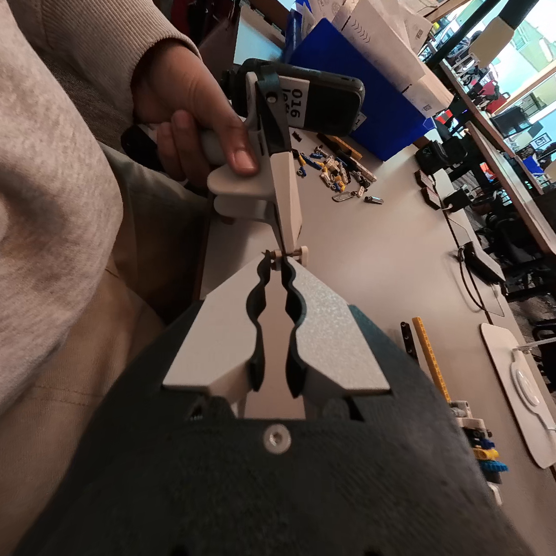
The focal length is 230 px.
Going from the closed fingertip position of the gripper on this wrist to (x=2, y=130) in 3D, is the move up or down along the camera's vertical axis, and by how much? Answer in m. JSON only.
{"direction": "up", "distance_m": 0.044}

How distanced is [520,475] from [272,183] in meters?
0.507

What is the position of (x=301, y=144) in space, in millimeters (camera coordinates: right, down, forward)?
(36, -207, 362)

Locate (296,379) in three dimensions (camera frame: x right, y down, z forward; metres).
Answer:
(0.006, 0.033, 0.076)

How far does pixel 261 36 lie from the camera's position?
0.434m

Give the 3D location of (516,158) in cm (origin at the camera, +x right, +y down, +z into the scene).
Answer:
(352.1, -176.2, 344.8)

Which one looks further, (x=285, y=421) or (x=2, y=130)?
(x=2, y=130)

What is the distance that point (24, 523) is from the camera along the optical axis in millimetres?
117

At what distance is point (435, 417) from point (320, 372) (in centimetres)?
2.9

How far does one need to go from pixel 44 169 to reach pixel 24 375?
0.099 m

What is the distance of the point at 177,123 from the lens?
0.166 metres

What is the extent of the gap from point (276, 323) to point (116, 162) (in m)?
0.224

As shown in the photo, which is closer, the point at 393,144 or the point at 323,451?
the point at 323,451

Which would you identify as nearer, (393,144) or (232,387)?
(232,387)

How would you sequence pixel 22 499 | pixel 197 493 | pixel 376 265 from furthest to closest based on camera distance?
1. pixel 376 265
2. pixel 22 499
3. pixel 197 493

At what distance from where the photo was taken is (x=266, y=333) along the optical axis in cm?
20.4

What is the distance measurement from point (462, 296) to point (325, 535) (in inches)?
21.78

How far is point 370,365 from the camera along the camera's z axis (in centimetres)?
7.0

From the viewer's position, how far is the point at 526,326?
9.522ft

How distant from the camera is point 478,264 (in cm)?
55.3

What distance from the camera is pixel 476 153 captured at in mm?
1897

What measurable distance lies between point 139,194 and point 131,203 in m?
0.016

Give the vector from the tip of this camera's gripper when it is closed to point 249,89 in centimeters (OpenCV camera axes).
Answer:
(-2.3, -13.3, 3.0)

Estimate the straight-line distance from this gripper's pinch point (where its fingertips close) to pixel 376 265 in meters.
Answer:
0.237

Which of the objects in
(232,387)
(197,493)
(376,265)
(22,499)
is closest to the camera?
(197,493)

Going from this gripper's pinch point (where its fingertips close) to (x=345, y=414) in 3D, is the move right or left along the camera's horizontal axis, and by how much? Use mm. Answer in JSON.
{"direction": "right", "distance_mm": 17}

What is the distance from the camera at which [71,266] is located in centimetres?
12.4
